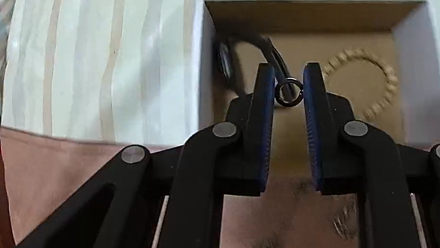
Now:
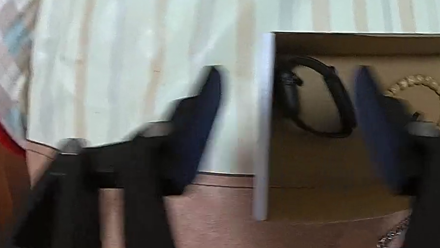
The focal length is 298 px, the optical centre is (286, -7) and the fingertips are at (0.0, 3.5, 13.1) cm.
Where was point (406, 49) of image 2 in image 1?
[345, 24]
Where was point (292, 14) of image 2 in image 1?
out of view
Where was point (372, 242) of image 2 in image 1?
[327, 221]
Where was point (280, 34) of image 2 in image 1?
[211, 3]
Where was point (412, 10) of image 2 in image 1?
out of view
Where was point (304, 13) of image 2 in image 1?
out of view
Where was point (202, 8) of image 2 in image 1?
out of view
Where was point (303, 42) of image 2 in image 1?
[242, 16]
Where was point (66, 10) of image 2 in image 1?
[38, 4]
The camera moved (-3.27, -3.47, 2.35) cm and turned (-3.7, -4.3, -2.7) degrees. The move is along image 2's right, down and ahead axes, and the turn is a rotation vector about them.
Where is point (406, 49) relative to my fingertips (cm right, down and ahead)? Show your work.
In image 1: (345, 24)
Lens distortion: too large to triangulate
Depth ~ 21.9 cm
Right of the camera ~ 9.5 cm
Down from the camera ~ 4.4 cm
From the fingertips = (right, down, depth) - fingertips = (9.5, 4.4, 21.9) - (0.0, 3.5, 13.1) = (9.5, 0.9, 8.8) cm
Would closing now pinch that exact spot? no
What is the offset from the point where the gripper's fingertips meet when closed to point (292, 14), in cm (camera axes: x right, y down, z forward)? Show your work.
In image 1: out of view, so can't triangulate
Depth ~ 25.0 cm
Right of the camera = (x - centre x) * depth / focal length = (292 - 286) * 25.0 / 298 = 0.5 cm
Down from the camera = (y - centre y) * depth / focal length = (14 - (-7)) * 25.0 / 298 = 1.8 cm
From the fingertips = (right, down, depth) - fingertips = (0.5, 1.8, 25.0) - (0.0, 3.5, 13.1) = (0.5, -1.7, 11.9) cm
Would closing now pinch that exact spot? no
